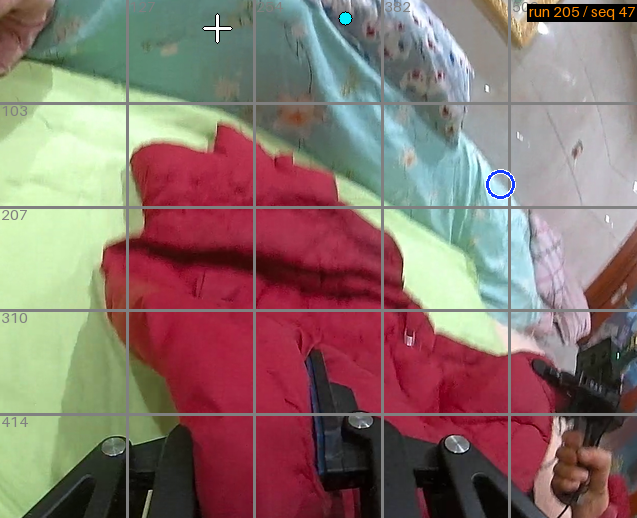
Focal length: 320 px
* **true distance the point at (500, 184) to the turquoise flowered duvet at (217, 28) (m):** 1.050
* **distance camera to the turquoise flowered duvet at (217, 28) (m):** 0.424
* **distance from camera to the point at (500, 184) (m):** 1.033
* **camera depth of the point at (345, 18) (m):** 0.497
